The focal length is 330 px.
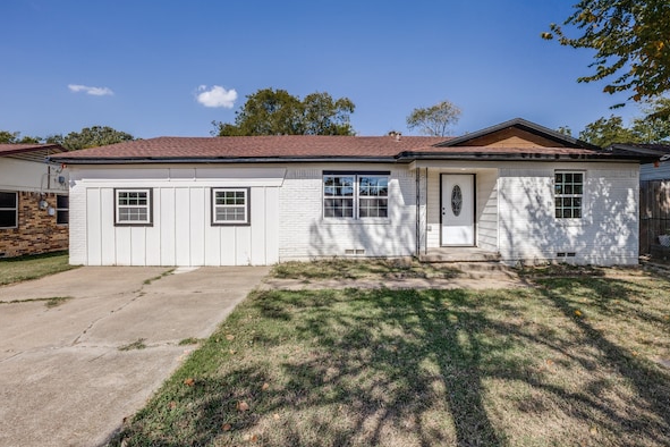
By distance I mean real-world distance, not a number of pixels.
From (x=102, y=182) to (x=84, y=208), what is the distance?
930 millimetres

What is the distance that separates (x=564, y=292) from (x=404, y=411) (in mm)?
5369

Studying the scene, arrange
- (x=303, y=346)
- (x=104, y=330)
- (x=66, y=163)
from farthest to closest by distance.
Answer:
(x=66, y=163) > (x=104, y=330) > (x=303, y=346)

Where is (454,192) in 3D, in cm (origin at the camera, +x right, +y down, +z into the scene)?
(366, -96, 1002)

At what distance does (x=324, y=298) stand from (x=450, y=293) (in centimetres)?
244

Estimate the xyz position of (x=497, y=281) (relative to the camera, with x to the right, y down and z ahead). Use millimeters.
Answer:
(3681, 1316, 7423)

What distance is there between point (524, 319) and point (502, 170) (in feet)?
17.8

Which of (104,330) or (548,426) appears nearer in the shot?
(548,426)

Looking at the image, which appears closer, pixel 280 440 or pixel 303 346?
pixel 280 440

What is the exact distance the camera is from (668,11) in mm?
6446

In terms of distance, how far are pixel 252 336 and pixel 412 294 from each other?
3.19 meters

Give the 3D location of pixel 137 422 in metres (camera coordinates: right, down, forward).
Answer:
(-1.52, 1.53, 2.62)

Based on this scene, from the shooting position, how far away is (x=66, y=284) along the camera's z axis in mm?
7591

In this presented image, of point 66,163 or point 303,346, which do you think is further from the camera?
point 66,163

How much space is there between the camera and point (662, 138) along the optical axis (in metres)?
27.1

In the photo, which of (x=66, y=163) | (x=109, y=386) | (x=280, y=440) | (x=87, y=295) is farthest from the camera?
(x=66, y=163)

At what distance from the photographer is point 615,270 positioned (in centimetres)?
838

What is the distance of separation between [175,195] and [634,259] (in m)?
13.3

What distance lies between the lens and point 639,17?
26.5 feet

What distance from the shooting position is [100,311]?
18.4 ft

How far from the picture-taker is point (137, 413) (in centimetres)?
273

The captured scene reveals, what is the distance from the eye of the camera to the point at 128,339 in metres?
4.39

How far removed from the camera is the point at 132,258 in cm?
992
